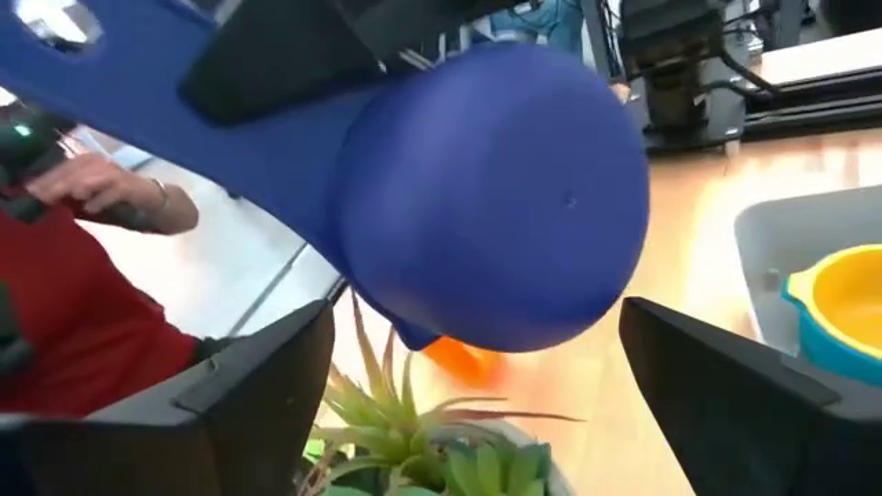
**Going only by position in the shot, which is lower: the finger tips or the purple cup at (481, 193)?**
the finger tips

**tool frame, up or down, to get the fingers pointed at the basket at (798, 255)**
down

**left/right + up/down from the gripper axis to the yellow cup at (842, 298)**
right by 23.0 cm; down by 6.5 cm

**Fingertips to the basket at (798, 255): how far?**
29.2 cm

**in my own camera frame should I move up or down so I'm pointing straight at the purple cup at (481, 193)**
up

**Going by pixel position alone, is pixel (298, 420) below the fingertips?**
yes

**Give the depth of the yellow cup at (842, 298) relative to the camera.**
26.3 cm

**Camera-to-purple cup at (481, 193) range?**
8.7 cm

